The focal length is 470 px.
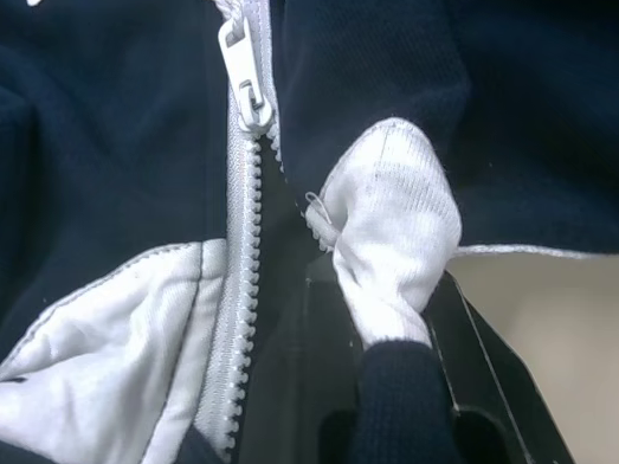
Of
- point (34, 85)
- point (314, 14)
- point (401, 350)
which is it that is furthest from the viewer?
point (34, 85)

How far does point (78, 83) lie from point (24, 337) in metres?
0.070

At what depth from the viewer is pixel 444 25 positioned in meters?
0.080

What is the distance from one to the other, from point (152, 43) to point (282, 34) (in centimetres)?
4.6

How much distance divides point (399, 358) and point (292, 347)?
1.4cm

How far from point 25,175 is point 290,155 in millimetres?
69

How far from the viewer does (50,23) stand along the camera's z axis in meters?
0.137

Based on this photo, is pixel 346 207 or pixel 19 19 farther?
pixel 19 19

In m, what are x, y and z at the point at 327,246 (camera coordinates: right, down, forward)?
(0.003, 0.003, 0.088)

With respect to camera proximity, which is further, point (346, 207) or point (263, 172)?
point (263, 172)

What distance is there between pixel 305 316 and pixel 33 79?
0.110 m

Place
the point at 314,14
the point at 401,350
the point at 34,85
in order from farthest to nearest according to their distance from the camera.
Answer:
the point at 34,85 > the point at 314,14 > the point at 401,350

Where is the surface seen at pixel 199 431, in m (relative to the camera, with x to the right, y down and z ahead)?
(-0.022, 0.040, 0.094)

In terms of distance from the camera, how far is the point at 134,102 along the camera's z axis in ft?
0.400

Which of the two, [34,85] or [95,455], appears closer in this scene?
[95,455]

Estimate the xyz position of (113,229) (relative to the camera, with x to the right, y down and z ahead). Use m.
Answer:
(-0.046, -0.001, 0.109)

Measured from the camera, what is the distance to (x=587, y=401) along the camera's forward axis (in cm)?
11.1

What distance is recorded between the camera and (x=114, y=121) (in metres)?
0.122

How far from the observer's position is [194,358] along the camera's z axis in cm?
9.8

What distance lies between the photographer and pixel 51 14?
0.137 metres

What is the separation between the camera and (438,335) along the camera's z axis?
0.213 feet

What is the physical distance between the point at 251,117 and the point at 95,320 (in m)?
0.056

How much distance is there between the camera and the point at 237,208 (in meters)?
0.105
